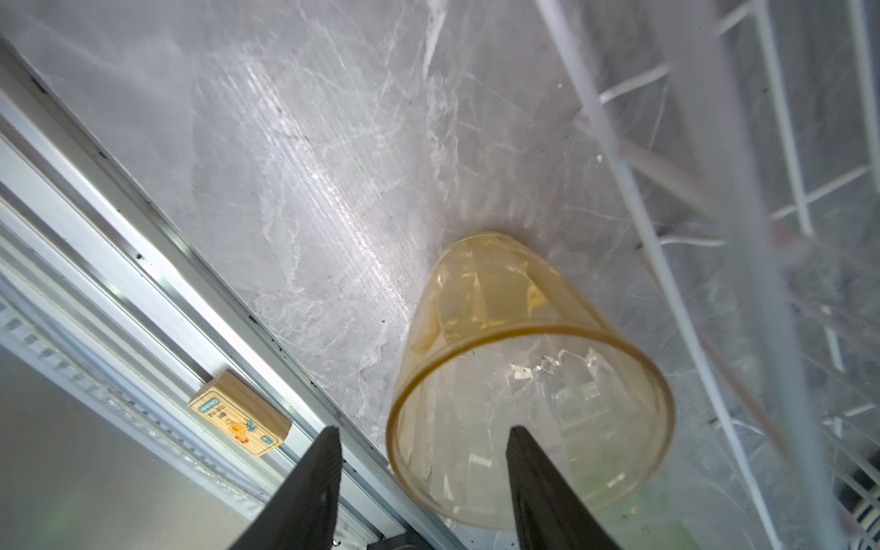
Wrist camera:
The straight-line distance between the gripper tips and the small wooden block is 16.8 centimetres.
